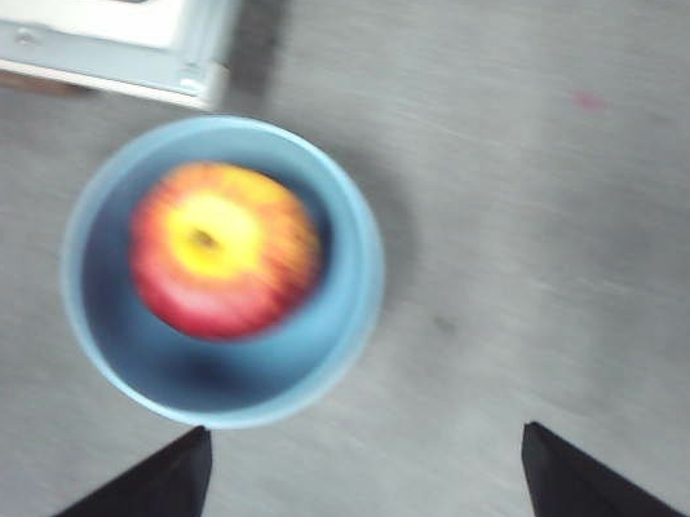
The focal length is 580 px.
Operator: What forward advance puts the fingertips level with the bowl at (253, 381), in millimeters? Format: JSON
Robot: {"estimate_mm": 114}
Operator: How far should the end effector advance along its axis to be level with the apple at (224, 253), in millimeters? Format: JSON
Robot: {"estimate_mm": 105}
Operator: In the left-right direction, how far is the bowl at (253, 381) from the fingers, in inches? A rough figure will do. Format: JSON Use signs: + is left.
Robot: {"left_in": 2}
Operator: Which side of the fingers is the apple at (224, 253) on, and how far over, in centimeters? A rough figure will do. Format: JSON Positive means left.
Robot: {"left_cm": 5}
